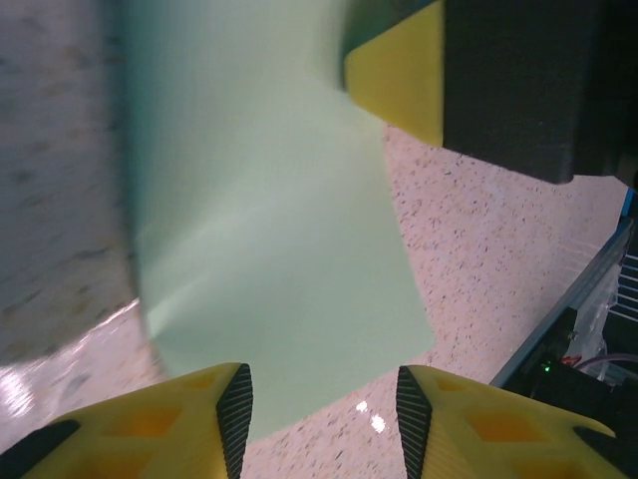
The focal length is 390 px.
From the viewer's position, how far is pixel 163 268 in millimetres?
107

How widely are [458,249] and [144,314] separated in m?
0.171

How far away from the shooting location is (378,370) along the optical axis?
202 millimetres

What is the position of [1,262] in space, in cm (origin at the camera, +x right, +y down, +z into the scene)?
(-6.8, 0.5, 8.2)

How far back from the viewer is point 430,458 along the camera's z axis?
0.222 ft

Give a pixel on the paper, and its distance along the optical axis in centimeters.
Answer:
(268, 250), 12.9 centimeters

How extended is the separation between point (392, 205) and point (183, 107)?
9.7cm

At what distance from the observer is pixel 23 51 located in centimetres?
7.4

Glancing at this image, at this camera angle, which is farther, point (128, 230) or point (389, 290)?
point (389, 290)

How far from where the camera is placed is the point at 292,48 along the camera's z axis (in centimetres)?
11.2

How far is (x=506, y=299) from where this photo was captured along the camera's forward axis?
0.986 feet

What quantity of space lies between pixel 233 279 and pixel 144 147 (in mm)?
49

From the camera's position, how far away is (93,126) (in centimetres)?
8.5

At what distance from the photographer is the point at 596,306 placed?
21.88 inches

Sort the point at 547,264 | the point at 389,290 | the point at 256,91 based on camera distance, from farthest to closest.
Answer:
1. the point at 547,264
2. the point at 389,290
3. the point at 256,91

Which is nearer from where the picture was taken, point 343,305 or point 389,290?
point 343,305

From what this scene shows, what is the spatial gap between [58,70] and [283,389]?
12.9cm

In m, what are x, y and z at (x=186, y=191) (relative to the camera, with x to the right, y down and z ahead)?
(-0.036, -0.013, 0.104)
